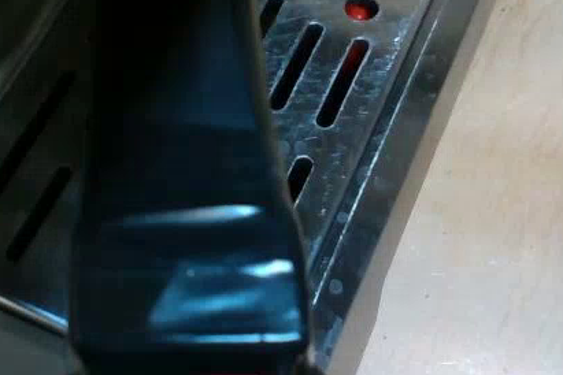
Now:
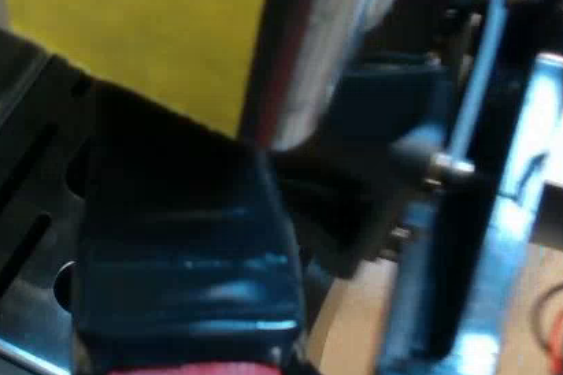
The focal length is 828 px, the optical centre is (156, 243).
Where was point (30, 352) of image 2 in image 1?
[55, 313]
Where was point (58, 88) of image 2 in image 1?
[74, 35]
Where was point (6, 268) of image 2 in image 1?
[25, 227]
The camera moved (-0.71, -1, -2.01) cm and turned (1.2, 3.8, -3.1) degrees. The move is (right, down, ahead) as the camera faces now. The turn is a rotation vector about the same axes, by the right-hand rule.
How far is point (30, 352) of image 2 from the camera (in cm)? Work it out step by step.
In image 1: (55, 313)
Lens distortion: small
Corrected for the turn = (55, 313) rotated by (-1.2, -3.8, 3.1) degrees = (-6, 324)
Parallax in x = -6 - 30 = -36 px
Pixels from centre = -6 - 156 = -162 px
Depth = (focal length * move right - pixels from centre * move ahead) / parallax = (828 * (-0.71) - (-162) * (-2.01)) / (-36) = (-587.88 - 325.62) / (-36) = -913.5 / (-36) = 25.4 cm
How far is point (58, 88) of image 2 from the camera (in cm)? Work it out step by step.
In image 1: (74, 35)
Lens distortion: small
Corrected for the turn = (74, 35) rotated by (-1.2, -3.8, 3.1) degrees = (30, 46)
Parallax in y = 46 - 88 = -42 px
Pixels from centre = 46 - 243 = -197 px
Depth = (focal length * move down - pixels from centre * move ahead) / parallax = (828 * (-1) - (-197) * (-2.01)) / (-42) = (-828 - 395.97) / (-42) = -1223.97 / (-42) = 29.1 cm
